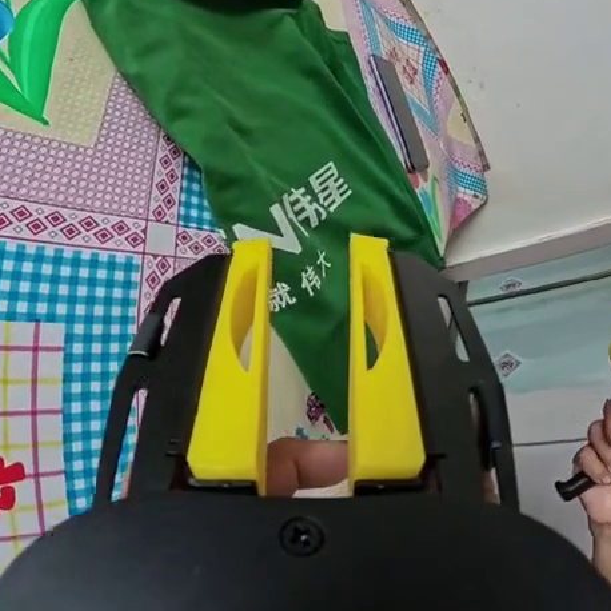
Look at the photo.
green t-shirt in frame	YES
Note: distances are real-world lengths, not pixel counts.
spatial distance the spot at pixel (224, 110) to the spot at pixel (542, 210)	885 millimeters
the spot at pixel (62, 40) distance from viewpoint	159 millimeters
